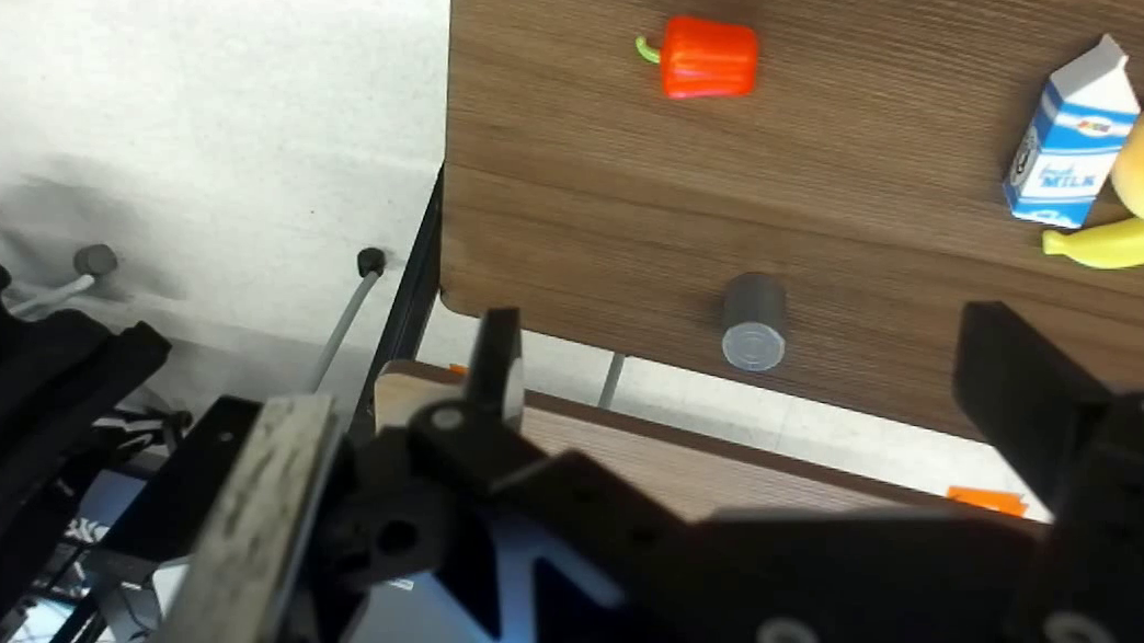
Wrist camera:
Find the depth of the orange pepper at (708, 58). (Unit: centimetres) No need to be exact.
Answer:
47 centimetres
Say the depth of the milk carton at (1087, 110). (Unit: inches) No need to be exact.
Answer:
17 inches
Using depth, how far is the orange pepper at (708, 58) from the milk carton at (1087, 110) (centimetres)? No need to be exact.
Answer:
20 centimetres
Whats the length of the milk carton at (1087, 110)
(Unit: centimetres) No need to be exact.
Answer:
10 centimetres
